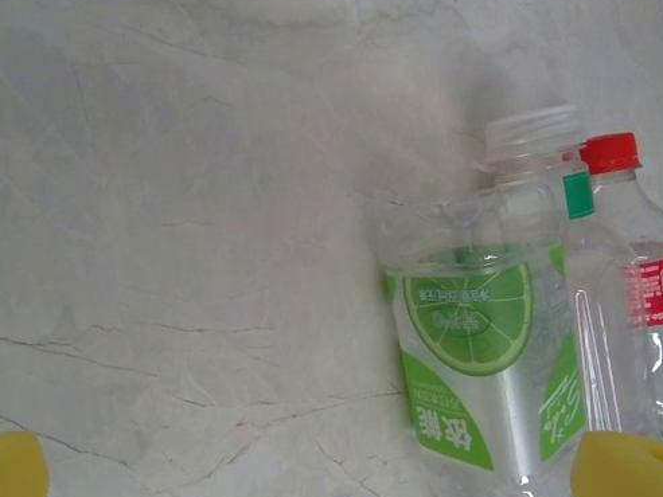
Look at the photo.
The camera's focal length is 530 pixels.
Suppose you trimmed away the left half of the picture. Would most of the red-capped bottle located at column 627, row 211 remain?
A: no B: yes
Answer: B
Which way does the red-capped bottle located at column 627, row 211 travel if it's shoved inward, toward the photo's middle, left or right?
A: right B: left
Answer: B
